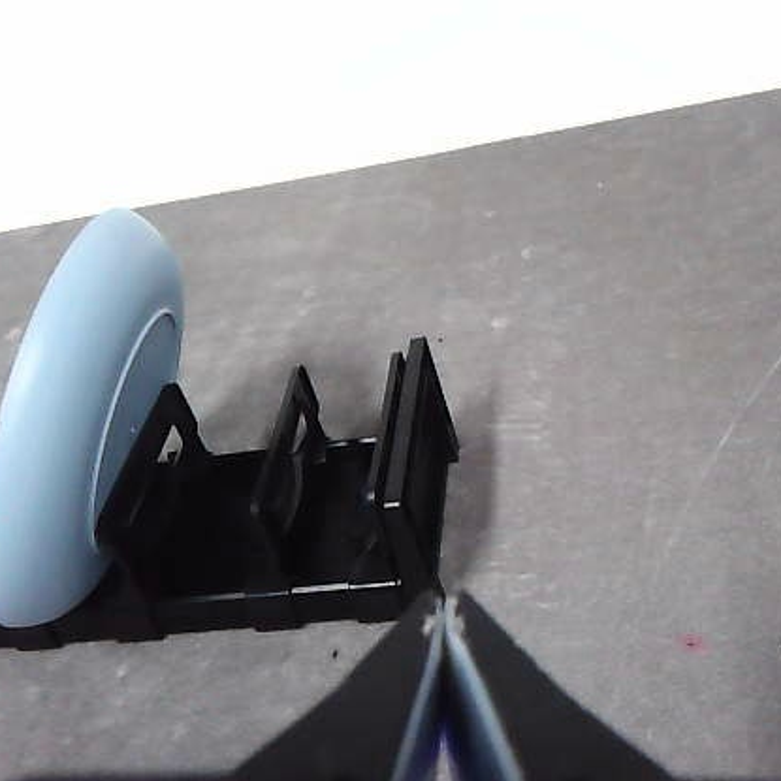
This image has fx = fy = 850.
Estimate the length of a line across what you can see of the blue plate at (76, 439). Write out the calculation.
True size ≈ 18.5 cm
Edges: (2, 626), (148, 222)
Size in the image = √((148 − 2)² + (626 − 222)²) = 430 px
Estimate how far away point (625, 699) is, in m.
0.345
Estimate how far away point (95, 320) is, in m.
0.328
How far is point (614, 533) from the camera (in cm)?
40.8
